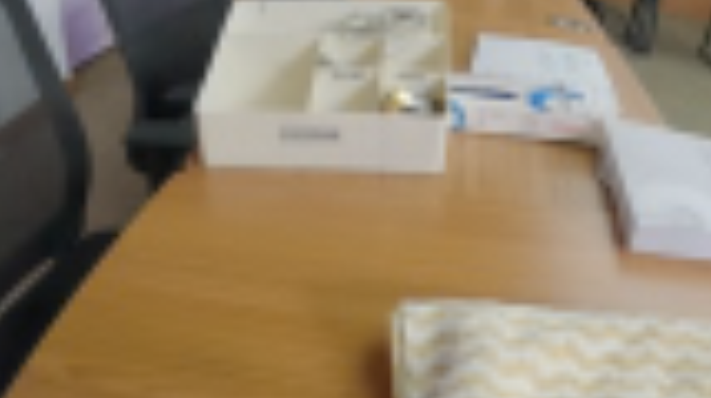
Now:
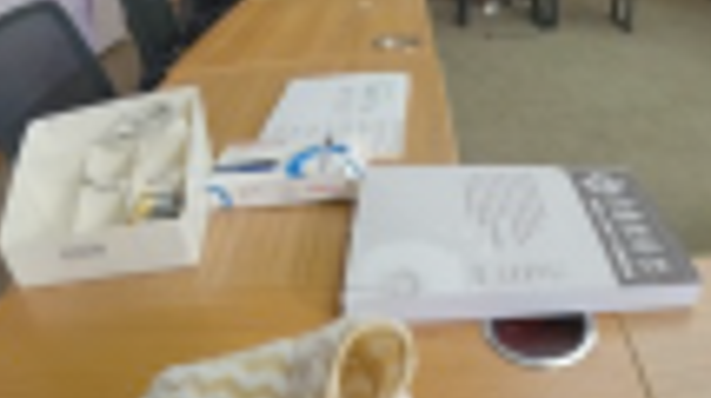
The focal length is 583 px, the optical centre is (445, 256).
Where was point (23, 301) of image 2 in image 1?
[210, 182]
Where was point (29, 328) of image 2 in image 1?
[222, 209]
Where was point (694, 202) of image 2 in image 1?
out of view
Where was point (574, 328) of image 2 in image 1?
out of view
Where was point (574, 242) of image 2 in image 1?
out of view
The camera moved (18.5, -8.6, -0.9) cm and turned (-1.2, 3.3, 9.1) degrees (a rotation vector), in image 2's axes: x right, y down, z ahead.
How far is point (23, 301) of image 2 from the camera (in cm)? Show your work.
Match in image 1: (210, 182)
Lens distortion: too large to triangulate
Estimated depth ≈ 45.8 cm
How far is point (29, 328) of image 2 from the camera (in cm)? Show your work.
Match in image 1: (222, 209)
Lens distortion: too large to triangulate
Estimated depth ≈ 42.9 cm
